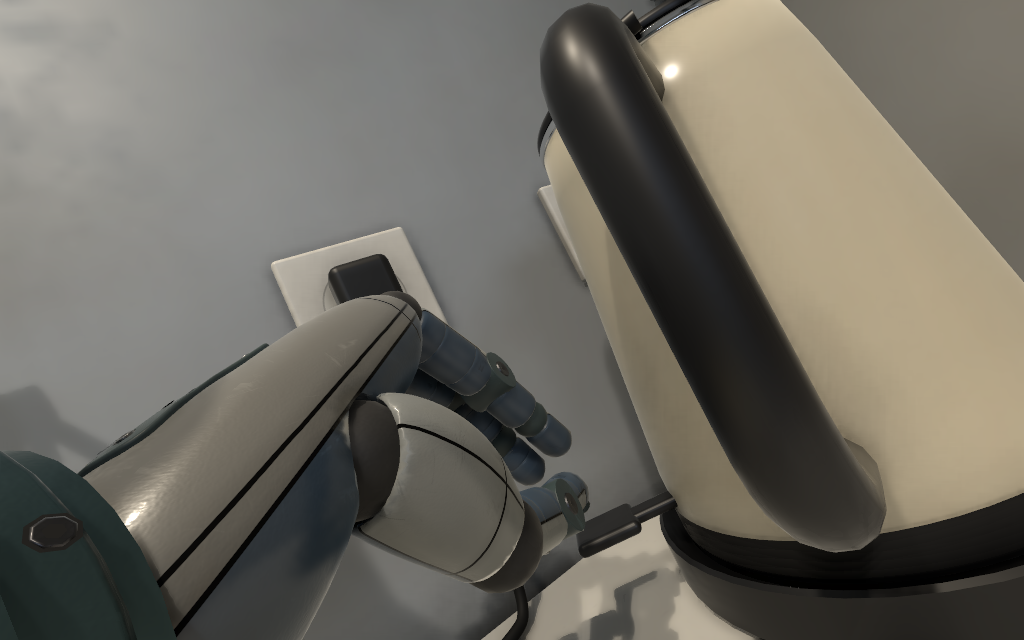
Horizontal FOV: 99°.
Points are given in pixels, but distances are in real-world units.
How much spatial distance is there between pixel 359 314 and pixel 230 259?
0.665 feet

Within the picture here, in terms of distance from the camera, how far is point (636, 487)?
12.33 inches

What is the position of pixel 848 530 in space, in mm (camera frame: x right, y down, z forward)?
(69, 43, 89)

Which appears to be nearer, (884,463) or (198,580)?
(198,580)

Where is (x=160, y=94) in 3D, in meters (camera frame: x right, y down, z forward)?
(-0.216, -0.139, 0.268)

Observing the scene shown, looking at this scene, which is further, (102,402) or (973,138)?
(973,138)

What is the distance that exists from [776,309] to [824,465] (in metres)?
0.067

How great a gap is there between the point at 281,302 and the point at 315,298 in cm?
2.1

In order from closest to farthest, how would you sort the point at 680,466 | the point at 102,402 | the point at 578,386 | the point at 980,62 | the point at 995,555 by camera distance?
the point at 995,555 → the point at 680,466 → the point at 102,402 → the point at 578,386 → the point at 980,62

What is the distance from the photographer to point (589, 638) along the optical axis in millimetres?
196

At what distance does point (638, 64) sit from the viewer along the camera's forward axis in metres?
0.100

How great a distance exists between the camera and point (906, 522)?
12.6cm

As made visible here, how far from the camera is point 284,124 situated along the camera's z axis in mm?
292

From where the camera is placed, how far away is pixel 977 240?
0.462 feet

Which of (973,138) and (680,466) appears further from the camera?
(973,138)

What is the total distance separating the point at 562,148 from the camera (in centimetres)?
18.9

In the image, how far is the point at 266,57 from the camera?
0.300 metres

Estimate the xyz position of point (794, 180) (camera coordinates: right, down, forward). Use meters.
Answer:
(0.090, -0.045, 0.139)

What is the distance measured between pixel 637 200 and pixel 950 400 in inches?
4.42

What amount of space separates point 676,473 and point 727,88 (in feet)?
0.477

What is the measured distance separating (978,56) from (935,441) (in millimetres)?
524

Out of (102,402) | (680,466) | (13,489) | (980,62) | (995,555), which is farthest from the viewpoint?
(980,62)

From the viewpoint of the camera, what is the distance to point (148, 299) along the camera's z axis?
23.6 cm
